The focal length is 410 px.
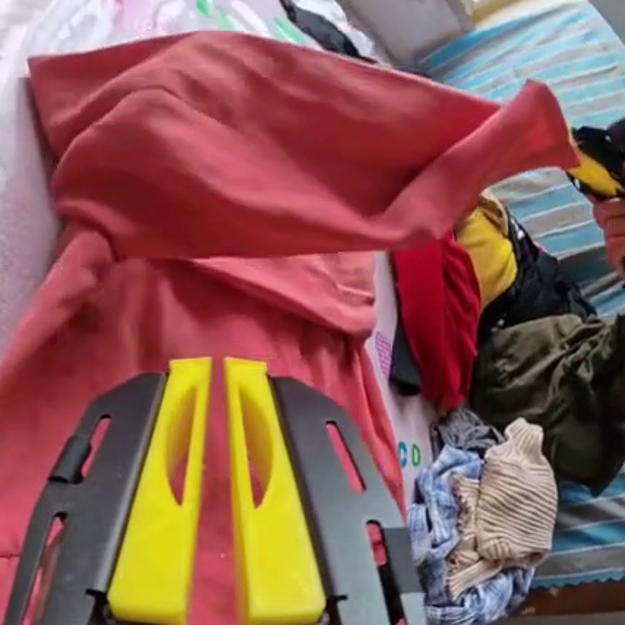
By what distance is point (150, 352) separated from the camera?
324 mm

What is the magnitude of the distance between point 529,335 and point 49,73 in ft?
3.663

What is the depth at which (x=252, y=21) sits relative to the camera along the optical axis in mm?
798

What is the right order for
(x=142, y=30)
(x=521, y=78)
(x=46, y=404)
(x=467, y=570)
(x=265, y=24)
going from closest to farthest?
(x=46, y=404) → (x=142, y=30) → (x=467, y=570) → (x=265, y=24) → (x=521, y=78)

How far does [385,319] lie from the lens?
0.794m

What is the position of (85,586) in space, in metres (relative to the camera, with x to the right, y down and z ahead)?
(-0.035, 0.045, 0.050)

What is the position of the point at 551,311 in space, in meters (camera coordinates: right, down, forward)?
(0.707, -0.023, 1.138)

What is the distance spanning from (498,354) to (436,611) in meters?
0.593

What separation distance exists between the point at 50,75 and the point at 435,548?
2.755 feet

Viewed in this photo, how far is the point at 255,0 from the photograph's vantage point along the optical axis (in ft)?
2.865

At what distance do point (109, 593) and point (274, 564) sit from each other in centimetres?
3.0

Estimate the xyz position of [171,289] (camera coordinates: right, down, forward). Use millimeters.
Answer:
(-127, -23, 360)

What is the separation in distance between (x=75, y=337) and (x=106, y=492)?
0.244 metres

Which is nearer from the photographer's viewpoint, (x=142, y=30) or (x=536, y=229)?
(x=142, y=30)

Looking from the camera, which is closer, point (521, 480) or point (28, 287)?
point (28, 287)

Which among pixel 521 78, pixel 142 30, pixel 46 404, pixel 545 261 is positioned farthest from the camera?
pixel 521 78

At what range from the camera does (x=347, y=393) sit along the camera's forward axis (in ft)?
1.823

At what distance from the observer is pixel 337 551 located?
0.225 ft

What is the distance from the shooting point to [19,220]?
26.2 centimetres

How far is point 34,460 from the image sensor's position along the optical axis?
214mm

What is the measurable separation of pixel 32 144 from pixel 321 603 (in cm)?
39.0

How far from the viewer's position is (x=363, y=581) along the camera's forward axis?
64 mm

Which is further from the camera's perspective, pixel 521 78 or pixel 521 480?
pixel 521 78
